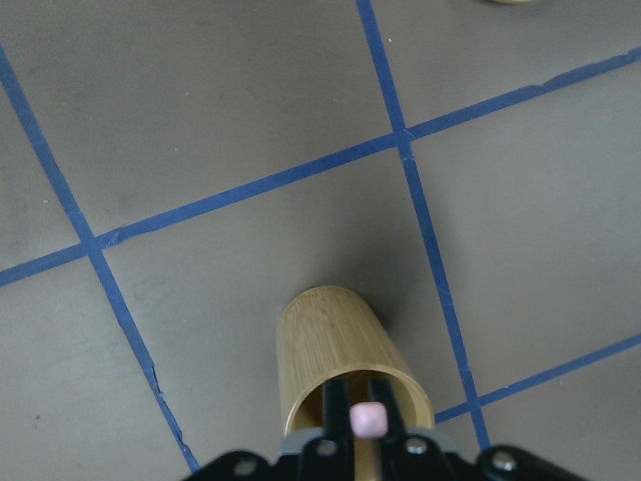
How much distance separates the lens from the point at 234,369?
0.365 m

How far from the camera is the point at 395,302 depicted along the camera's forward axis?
37.0cm

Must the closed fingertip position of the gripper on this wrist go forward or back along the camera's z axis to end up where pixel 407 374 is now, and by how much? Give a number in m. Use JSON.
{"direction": "forward", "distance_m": 0.074}

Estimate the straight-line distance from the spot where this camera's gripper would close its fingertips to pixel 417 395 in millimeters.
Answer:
82

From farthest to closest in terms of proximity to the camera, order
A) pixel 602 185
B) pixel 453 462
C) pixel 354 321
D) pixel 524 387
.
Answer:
pixel 524 387, pixel 602 185, pixel 354 321, pixel 453 462

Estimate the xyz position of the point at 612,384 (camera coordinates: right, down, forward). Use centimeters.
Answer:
(25.9, 13.2, 41.6)

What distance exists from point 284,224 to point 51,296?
0.176m

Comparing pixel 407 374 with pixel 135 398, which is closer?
pixel 407 374

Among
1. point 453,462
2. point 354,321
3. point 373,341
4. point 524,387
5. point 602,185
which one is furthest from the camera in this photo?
point 524,387

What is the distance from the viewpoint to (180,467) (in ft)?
1.242

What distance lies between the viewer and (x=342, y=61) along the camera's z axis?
0.323 metres

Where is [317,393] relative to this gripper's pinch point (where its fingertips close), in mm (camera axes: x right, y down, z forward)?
(-16, 31, 113)

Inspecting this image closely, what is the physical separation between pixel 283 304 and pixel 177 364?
94 mm

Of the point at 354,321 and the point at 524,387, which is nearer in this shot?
the point at 354,321

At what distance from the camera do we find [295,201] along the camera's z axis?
34.1cm

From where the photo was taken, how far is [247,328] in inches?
14.12

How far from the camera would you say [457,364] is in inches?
15.38

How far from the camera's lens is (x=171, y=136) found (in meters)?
0.319

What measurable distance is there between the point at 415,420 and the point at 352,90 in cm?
21.9

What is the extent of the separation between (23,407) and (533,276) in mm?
413

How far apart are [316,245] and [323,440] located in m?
0.240

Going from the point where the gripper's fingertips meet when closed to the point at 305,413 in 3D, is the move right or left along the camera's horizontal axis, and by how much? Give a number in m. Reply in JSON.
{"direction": "left", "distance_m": 0.022}

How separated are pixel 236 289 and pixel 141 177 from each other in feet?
0.344

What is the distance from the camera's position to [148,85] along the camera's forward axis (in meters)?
0.310

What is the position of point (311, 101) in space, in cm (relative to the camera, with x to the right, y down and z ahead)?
(-1.0, -9.6, 32.6)

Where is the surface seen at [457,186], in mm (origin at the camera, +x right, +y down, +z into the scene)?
(100, -39, 355)
